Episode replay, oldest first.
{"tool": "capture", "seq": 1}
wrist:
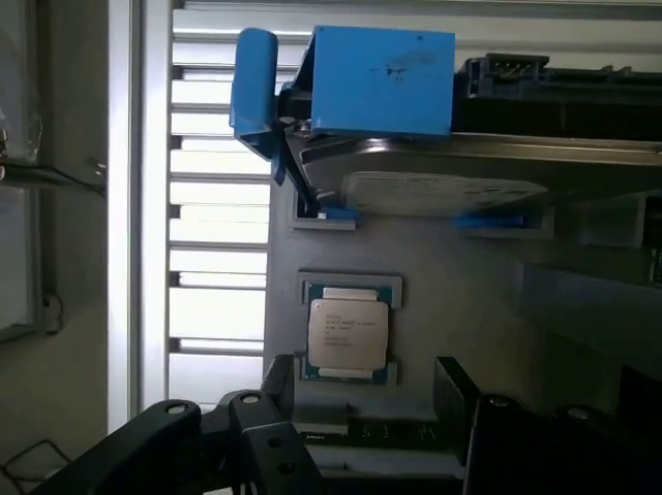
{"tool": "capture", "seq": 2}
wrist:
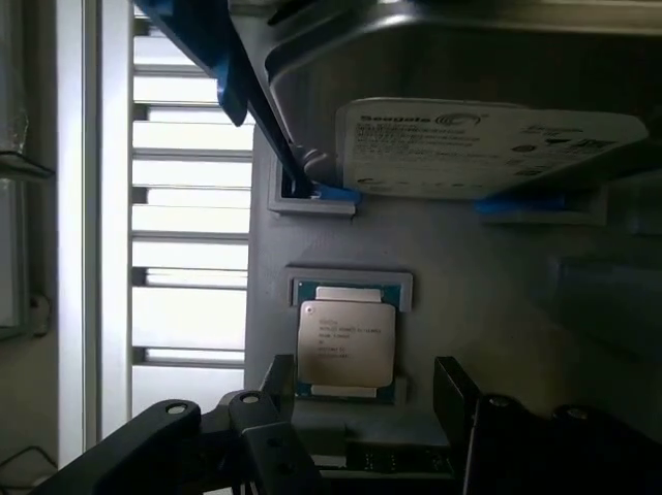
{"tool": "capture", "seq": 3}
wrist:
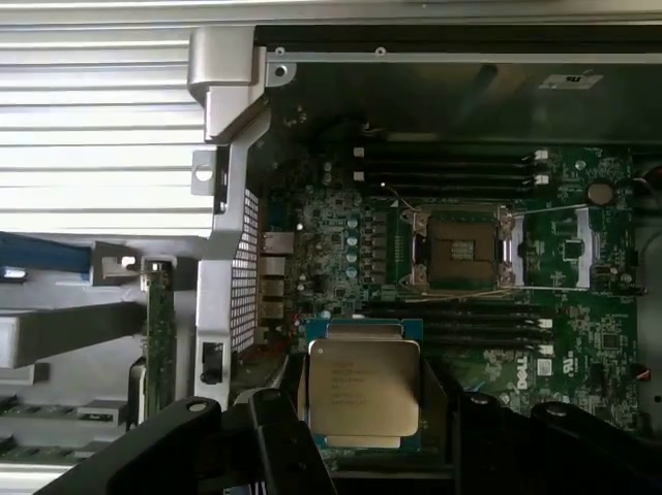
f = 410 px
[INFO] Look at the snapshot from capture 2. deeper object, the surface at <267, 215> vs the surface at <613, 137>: the surface at <267, 215>
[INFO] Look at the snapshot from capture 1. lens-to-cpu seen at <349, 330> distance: 0.22 meters
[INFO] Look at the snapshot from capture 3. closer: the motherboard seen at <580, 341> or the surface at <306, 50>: the surface at <306, 50>
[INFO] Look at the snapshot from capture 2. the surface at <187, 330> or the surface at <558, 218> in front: the surface at <558, 218>
